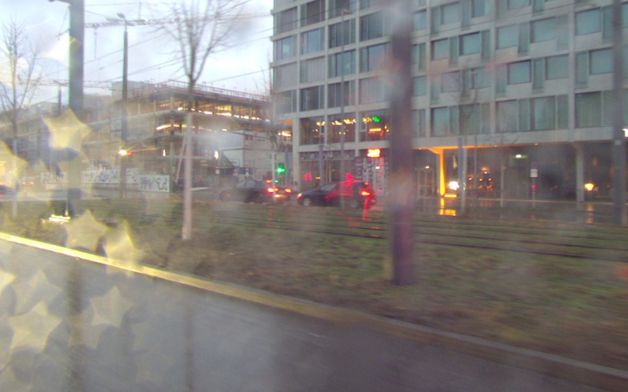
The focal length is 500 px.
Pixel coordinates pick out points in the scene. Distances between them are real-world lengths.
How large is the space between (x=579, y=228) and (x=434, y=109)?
29.5 meters

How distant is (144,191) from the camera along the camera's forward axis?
66.4m

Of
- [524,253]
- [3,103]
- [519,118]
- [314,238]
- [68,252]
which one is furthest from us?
[519,118]

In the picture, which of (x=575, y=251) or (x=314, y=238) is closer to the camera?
(x=575, y=251)

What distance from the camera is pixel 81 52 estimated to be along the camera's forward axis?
42.1 feet

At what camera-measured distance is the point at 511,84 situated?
121ft

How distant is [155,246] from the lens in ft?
31.4

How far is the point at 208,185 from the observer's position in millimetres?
73439

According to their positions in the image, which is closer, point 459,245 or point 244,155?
point 459,245

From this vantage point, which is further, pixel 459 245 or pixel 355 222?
pixel 355 222

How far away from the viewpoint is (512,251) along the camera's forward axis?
871 cm

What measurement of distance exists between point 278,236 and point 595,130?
29.6m

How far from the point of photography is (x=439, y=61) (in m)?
41.0

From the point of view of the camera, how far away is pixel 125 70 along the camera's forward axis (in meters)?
35.5

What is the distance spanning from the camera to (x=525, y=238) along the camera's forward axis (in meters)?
10.4

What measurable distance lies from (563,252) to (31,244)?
34.6 ft

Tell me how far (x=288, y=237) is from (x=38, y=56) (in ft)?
37.8

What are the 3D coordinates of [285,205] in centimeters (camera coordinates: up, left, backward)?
(-44, 136, -2441)

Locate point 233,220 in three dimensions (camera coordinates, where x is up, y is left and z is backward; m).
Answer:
(-0.73, 2.48, -15.71)

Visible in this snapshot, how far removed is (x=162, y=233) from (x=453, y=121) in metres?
32.2

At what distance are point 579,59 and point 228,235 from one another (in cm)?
3121

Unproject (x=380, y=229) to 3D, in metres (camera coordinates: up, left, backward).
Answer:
(-0.84, -1.78, -13.16)

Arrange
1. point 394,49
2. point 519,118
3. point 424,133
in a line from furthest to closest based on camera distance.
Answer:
point 424,133, point 519,118, point 394,49
